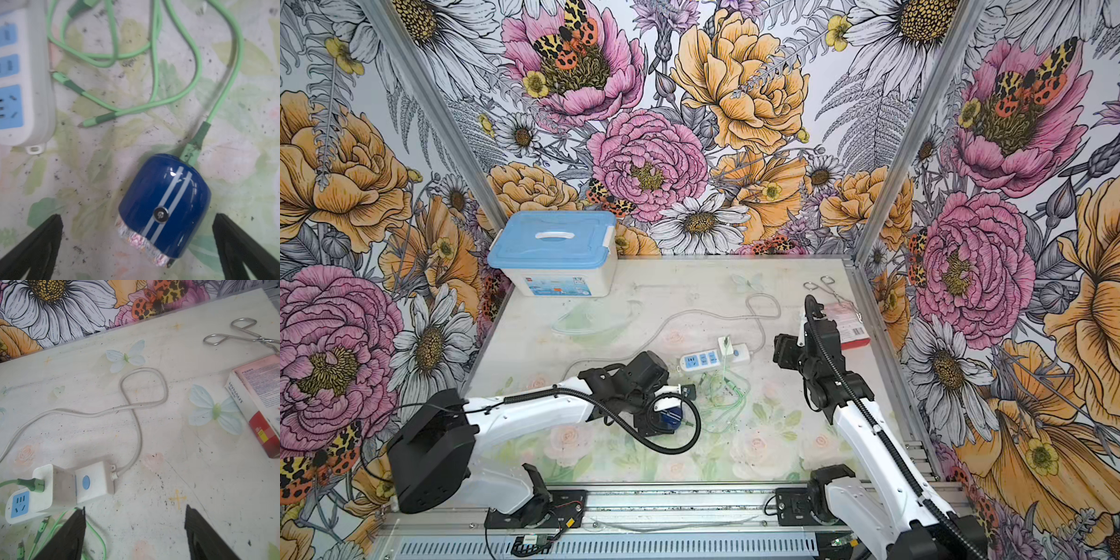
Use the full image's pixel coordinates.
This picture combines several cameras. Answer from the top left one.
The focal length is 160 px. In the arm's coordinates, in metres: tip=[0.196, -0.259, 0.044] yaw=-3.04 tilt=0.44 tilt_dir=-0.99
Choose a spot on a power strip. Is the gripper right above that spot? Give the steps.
Power strip: pixel (16, 80)
Where the gripper would land: (143, 212)
Error right in the picture ~ -0.108 m
Error up in the picture ~ 0.091 m
Picture right, in the arm's axes = (cos(yaw), sin(yaw)) = (cos(-3.04), sin(-3.04)) = (-0.995, -0.101)
Picture up, in the arm's axes = (-sin(yaw), cos(yaw)) = (0.101, -0.995)
Move = error right * picture right + error up * picture up = -0.108 * (-0.995, -0.101) + 0.091 * (0.101, -0.995) = (0.117, -0.080) m
Goal = tip + move = (0.196, -0.259) + (0.117, -0.080) = (0.313, -0.339) m
Length of the move = sqrt(0.117**2 + (-0.080)**2) = 0.142 m
Lined up (within 0.02 m)? 0.142 >= 0.02, so no
